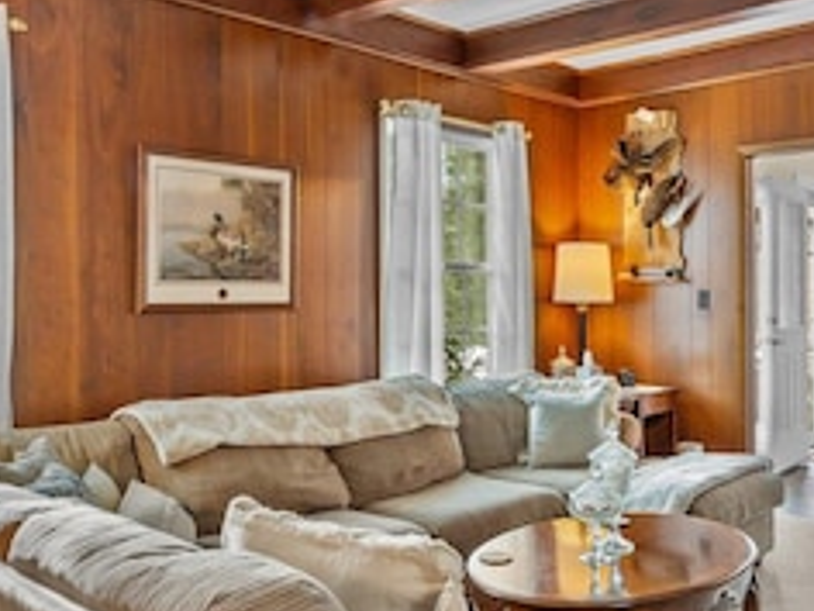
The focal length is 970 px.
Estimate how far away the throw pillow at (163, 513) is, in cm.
283.8
